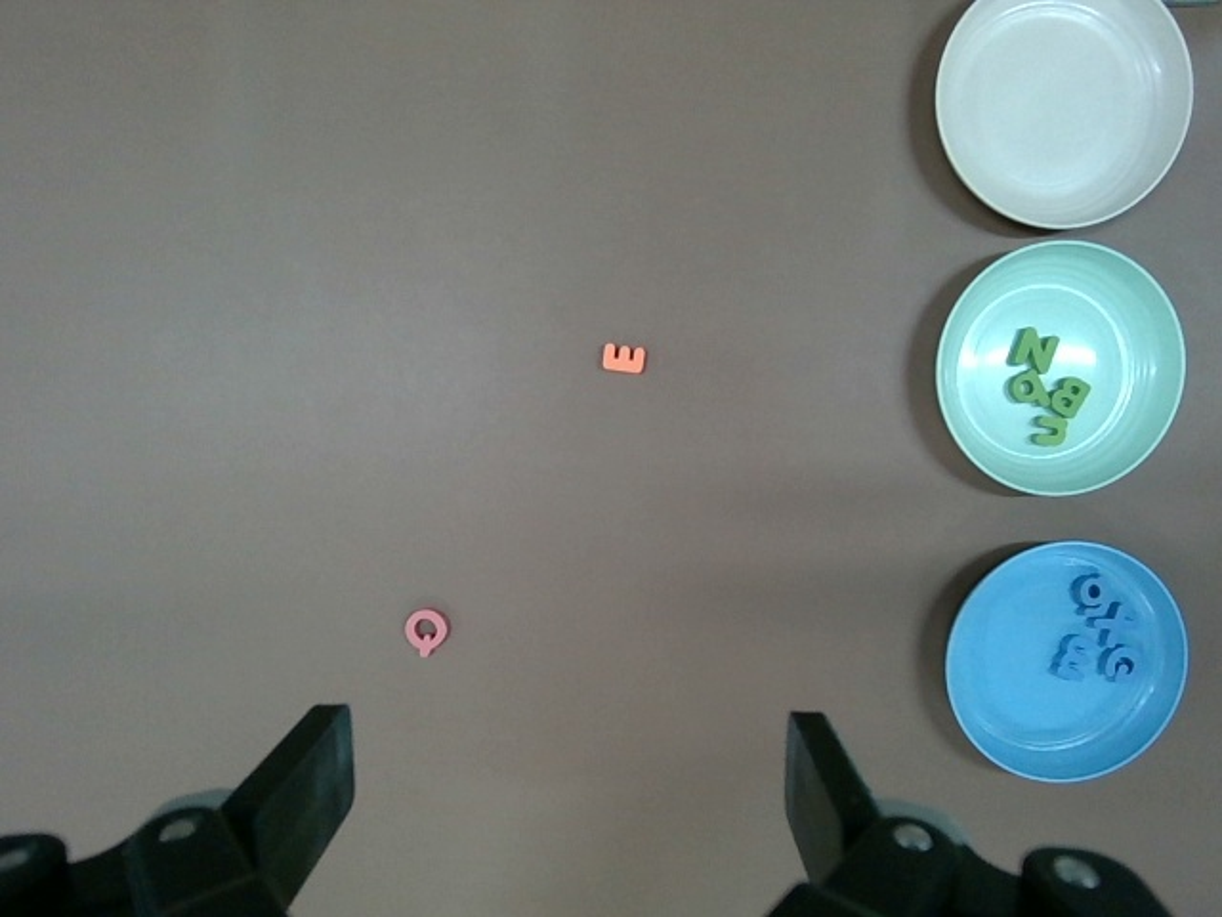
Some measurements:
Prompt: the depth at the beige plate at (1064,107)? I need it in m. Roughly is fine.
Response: 0.58 m

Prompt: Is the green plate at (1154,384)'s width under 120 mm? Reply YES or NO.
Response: NO

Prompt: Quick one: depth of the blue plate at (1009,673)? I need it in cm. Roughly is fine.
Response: 61 cm

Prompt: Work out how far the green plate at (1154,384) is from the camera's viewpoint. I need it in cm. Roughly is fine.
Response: 58 cm

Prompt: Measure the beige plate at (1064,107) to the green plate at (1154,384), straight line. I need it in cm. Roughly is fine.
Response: 23 cm

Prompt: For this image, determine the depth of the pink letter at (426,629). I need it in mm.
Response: 599 mm

